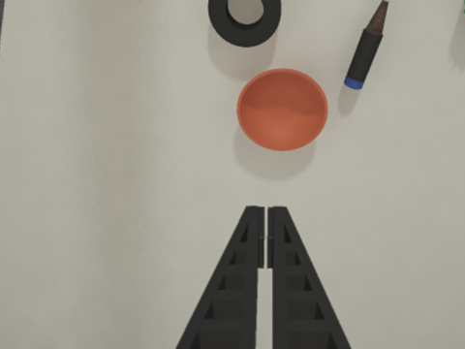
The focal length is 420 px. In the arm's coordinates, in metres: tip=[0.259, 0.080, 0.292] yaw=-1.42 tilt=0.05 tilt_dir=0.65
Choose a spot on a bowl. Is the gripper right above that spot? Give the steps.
Bowl: at (282, 110)
Where the gripper would land: (276, 16)
Error right in the image ≈ 0.008 m
Error up in the image ≈ -0.093 m
Image right, in the arm's axes = (cos(yaw), sin(yaw)) = (cos(-1.42), sin(-1.42)) = (0.150, -0.989)
Image up, in the arm's axes = (-sin(yaw), cos(yaw)) = (0.989, 0.150)
Move = error right × image right + error up × image up = 0.008 × (0.150, -0.989) + (-0.093) × (0.989, 0.150) = (-0.091, -0.022) m
Target = tip + move = (0.259, 0.080) + (-0.091, -0.022) = (0.168, 0.058) m
Distance to move = √((-0.091)² + (-0.022)²) = 0.094 m
Lined up (within 0.02 m)? 0.094 ≥ 0.02, so no
